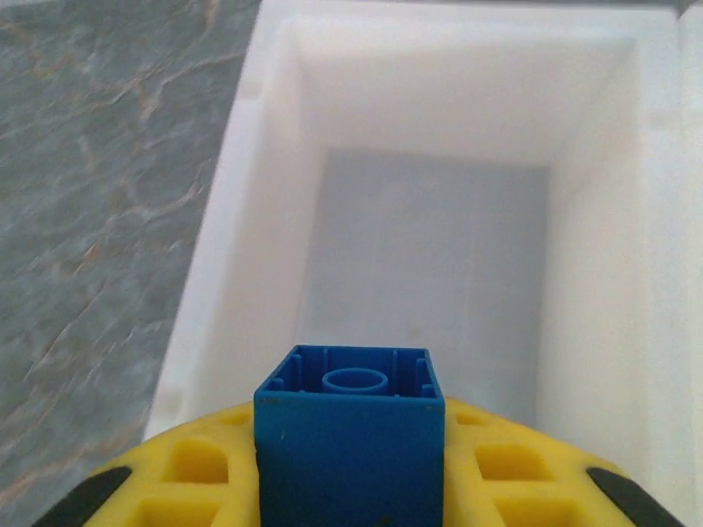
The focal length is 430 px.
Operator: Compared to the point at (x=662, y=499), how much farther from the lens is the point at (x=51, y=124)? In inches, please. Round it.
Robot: 6 inches
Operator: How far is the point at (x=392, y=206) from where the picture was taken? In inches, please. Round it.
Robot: 8 inches
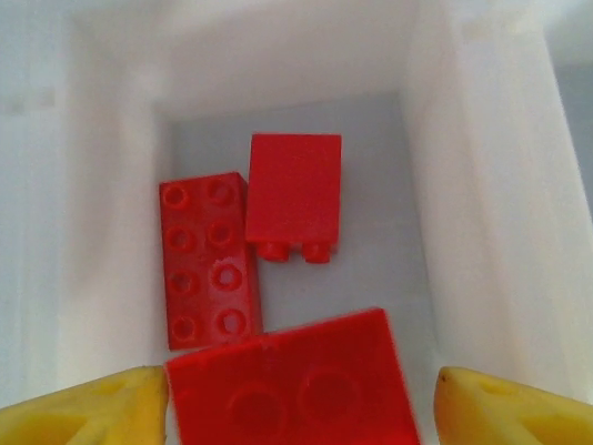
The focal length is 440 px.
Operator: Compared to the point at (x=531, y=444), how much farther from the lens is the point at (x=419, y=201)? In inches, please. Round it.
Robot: 4 inches
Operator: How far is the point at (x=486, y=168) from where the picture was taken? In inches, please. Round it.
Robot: 4 inches
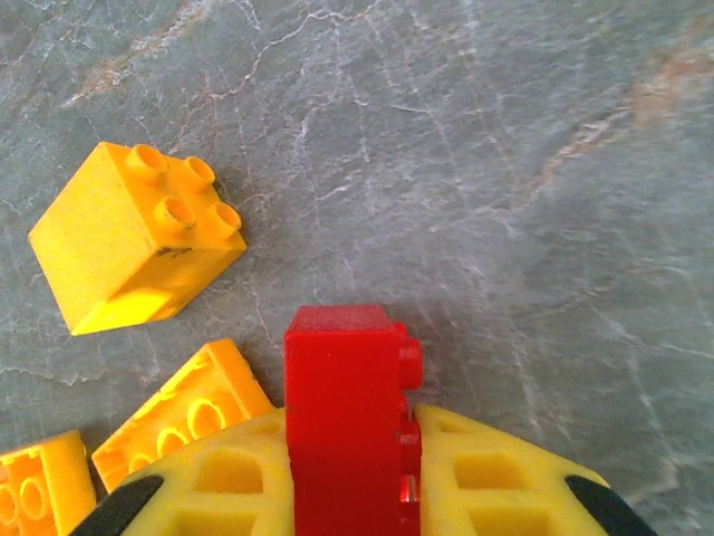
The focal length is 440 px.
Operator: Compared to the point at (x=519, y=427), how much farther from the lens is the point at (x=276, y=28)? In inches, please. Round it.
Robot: 1 inch
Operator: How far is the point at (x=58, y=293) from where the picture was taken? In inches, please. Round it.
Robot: 4 inches
